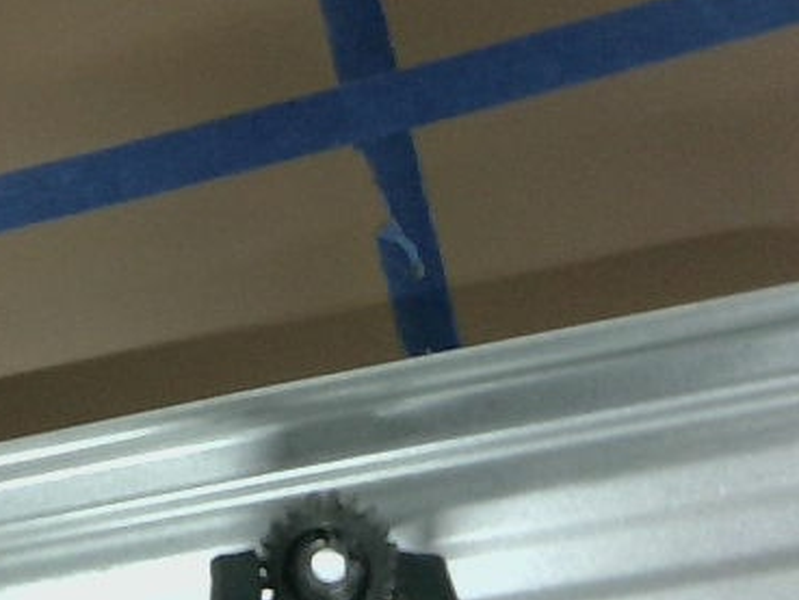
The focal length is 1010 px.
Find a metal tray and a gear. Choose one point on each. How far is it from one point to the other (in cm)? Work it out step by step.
Metal tray: at (674, 501), depth ≈ 16.5 cm
Gear: at (328, 555), depth ≈ 16.3 cm
Gap in the image plane ≈ 5.7 cm
Depth gap = 16.5 − 16.3 = 0.2 cm
Straight-line distance = √(gap in the image plane² + depth gap²) = √(5.7² + 0.2²) = 5.7 cm
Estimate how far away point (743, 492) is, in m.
0.16
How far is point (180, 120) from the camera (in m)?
0.17
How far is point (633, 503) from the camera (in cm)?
16.6
